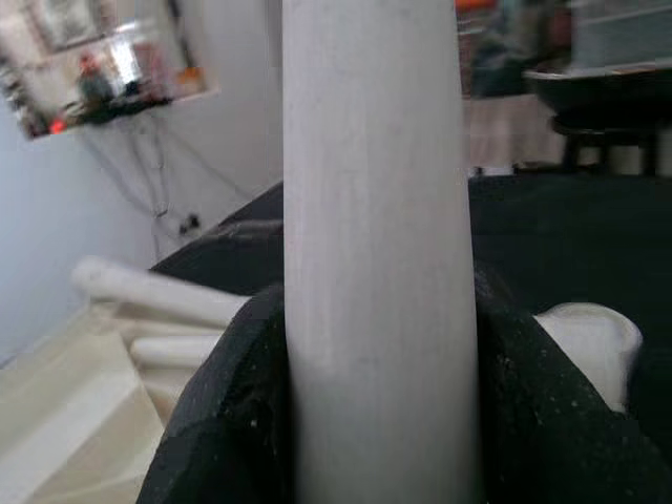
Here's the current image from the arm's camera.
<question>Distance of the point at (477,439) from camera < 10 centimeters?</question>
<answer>yep</answer>
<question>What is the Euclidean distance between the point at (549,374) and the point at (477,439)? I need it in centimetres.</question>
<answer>around 1.7 centimeters</answer>
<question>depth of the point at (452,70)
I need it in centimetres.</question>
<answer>around 7.0 centimeters</answer>
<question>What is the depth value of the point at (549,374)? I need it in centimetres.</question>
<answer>around 6.0 centimeters</answer>
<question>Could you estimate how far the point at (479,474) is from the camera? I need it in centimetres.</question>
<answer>around 6.7 centimeters</answer>
